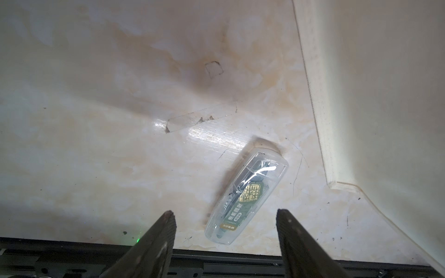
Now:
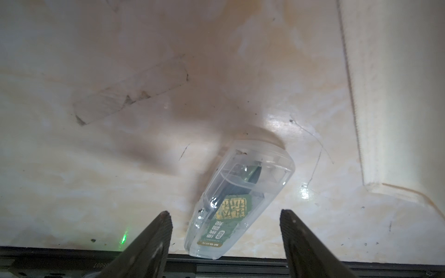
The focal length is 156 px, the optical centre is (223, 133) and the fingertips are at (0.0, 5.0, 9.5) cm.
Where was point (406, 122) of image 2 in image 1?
[343, 142]
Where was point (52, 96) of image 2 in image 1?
[158, 114]
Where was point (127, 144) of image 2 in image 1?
[189, 147]
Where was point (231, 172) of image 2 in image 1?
[252, 167]
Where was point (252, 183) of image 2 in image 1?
[264, 175]
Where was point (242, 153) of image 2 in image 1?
[262, 154]
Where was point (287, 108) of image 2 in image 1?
[284, 131]
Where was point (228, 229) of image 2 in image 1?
[244, 211]
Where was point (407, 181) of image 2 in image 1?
[349, 179]
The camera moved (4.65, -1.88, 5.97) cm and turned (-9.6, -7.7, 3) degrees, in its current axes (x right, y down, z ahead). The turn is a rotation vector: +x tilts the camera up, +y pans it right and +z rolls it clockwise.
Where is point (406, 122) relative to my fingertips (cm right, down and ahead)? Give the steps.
Same point in image 1: (343, 142)
Lens distortion: small
Without the rotation = (343, 142) rotated by (9.6, 7.7, -3) degrees = (381, 107)
Disparity in x = 381 - 406 = -25 px
Pixels from centre = 381 - 223 = 158 px
Depth = (focal length * move right - pixels from centre * move ahead) / disparity = (156 * 4.65 - 158 * 5.97) / (-25) = (725.4 - 943.26) / (-25) = -217.86 / (-25) = 8.7 cm
Right of the camera = (x - centre x) * depth / focal length = (406 - 223) * 8.7 / 156 = 10.2 cm
Down from the camera = (y - centre y) * depth / focal length = (122 - 133) * 8.7 / 156 = -0.6 cm
From the fingertips = (right, down, depth) - fingertips = (10.2, -0.6, 8.7) - (0.0, 5.0, 9.5) = (10.2, -5.6, -0.8) cm
Would closing now pinch that exact spot? no
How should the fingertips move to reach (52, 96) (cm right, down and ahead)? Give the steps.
Same point in image 1: (158, 114)
Lens distortion: small
Without the rotation = (158, 114) rotated by (9.6, 7.7, -3) degrees = (178, 91)
Disparity in x = 178 - 52 = 126 px
Pixels from centre = 178 - 223 = -45 px
Depth = (focal length * move right - pixels from centre * move ahead) / disparity = (156 * 4.65 - (-45) * 5.97) / 126 = (725.4 - (-268.65)) / 126 = 994.05 / 126 = 7.9 cm
Right of the camera: about -8.7 cm
Down from the camera: about -1.7 cm
From the fingertips = (right, down, depth) - fingertips = (-8.7, -1.7, 7.9) - (0.0, 5.0, 9.5) = (-8.7, -6.7, -1.6) cm
Would closing now pinch that exact spot? no
